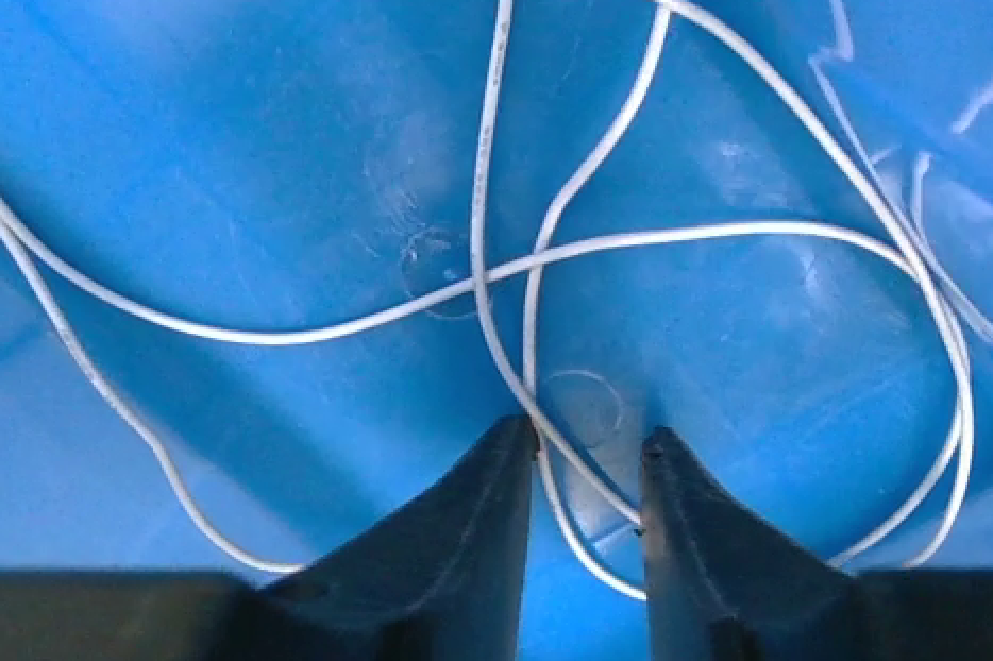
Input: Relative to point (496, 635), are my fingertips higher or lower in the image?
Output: higher
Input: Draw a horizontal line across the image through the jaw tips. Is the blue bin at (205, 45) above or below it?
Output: above
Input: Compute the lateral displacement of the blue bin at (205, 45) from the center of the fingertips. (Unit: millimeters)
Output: left: 56mm
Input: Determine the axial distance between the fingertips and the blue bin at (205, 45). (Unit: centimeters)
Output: 3.0cm
